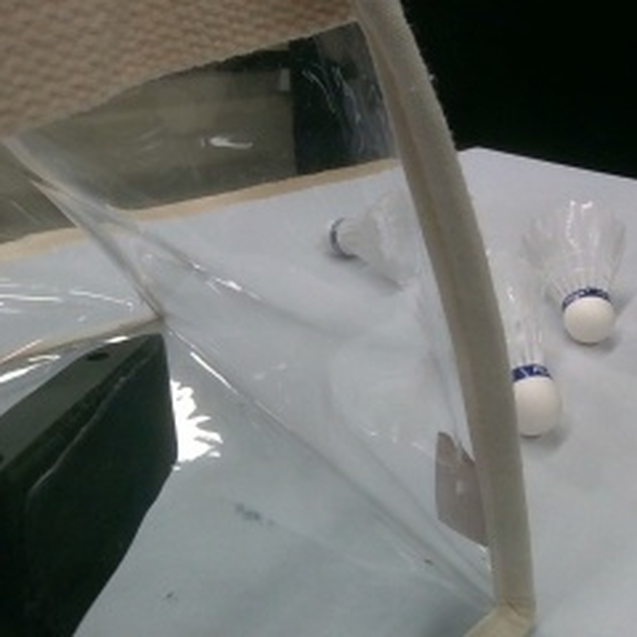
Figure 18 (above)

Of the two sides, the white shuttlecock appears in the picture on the right.
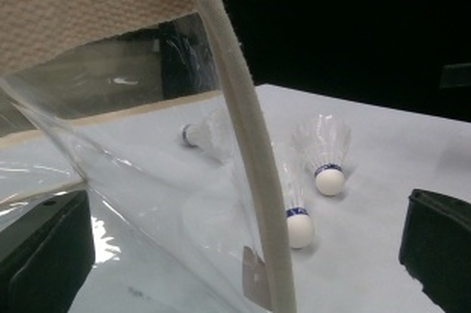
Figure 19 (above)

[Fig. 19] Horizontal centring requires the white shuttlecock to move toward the left.
